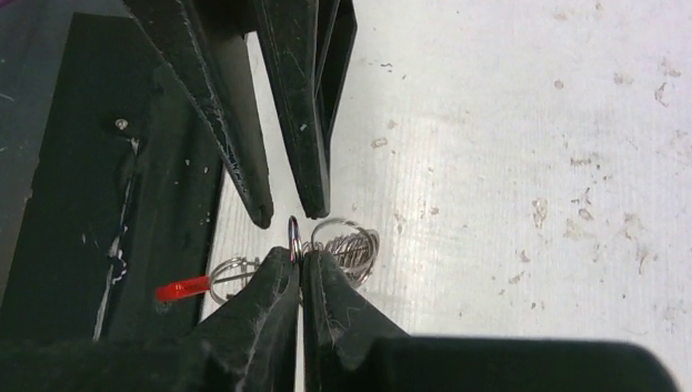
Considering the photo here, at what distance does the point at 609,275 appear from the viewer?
0.34 meters

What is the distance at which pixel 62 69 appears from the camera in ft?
1.15

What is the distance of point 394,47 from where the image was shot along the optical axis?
14.71 inches

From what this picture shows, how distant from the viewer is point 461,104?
0.37 m

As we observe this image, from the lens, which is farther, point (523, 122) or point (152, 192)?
point (523, 122)

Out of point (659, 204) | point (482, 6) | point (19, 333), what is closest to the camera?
point (19, 333)

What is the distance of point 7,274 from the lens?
31.5cm

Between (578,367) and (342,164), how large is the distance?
0.32 m

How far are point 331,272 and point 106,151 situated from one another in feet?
0.93

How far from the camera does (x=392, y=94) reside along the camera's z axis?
36.4 cm

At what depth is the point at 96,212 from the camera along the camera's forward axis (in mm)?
328

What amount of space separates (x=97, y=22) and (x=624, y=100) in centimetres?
40.7

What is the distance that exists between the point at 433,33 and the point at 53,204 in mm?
309

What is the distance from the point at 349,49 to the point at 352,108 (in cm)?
18.1

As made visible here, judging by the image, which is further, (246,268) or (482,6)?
(482,6)

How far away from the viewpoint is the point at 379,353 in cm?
4.0

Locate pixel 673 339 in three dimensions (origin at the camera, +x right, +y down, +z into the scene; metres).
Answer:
(0.219, 0.096, 0.337)

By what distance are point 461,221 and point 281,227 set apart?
0.13 metres

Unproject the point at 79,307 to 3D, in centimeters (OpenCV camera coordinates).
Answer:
(-18.1, 7.6, 31.3)

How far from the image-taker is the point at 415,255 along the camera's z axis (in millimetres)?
338

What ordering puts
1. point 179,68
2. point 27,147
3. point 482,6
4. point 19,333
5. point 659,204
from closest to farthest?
1. point 179,68
2. point 19,333
3. point 27,147
4. point 659,204
5. point 482,6

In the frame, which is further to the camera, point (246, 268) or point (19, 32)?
point (19, 32)

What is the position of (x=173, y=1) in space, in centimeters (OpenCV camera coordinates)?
(-4.5, -5.0, 12.2)
